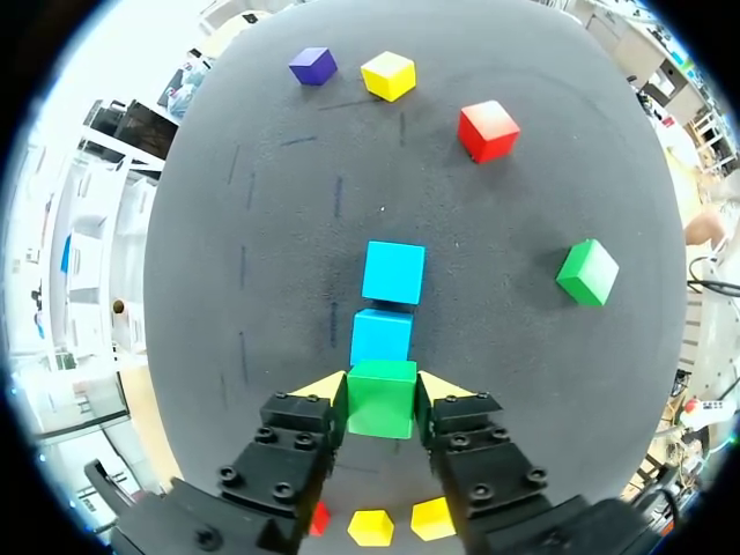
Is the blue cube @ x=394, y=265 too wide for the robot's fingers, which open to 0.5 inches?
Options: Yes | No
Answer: Yes
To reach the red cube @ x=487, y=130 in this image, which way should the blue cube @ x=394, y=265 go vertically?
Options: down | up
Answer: up
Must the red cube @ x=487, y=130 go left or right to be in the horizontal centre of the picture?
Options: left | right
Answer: left
